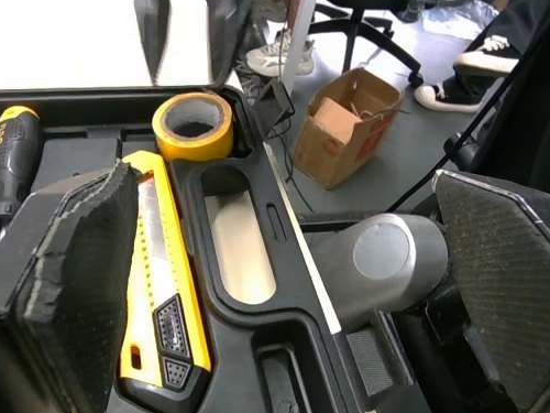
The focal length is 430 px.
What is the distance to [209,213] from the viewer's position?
258 millimetres

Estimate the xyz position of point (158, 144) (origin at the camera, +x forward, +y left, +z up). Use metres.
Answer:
(0.268, 0.073, 0.039)

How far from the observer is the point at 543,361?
0.221 ft

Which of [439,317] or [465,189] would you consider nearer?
[465,189]

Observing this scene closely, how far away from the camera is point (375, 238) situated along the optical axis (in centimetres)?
42.6

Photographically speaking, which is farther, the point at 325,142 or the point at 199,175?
the point at 325,142

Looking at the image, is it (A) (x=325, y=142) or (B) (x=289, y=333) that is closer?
(B) (x=289, y=333)

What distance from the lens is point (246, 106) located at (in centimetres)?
30.8

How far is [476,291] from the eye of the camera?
0.085 metres

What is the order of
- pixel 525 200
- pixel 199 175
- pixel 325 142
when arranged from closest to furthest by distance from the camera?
pixel 525 200
pixel 199 175
pixel 325 142

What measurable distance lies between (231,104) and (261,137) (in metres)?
0.037

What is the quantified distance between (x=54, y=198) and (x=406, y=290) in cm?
36.0

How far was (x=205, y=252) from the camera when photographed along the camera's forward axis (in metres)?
0.230

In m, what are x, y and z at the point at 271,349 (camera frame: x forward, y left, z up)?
(0.205, 0.002, -0.069)

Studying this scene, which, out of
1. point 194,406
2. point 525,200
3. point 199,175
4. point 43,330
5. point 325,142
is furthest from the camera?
point 325,142

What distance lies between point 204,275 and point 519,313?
0.167m

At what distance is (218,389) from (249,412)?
0.65 inches

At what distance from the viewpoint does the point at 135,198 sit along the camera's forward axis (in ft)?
0.306

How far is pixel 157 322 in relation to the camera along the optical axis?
197mm

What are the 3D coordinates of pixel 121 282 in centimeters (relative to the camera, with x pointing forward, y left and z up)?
(8.1, 2.9, -1.4)

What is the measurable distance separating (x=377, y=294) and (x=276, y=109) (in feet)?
0.663

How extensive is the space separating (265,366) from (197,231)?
0.266 ft

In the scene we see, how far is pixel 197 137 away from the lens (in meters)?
0.273
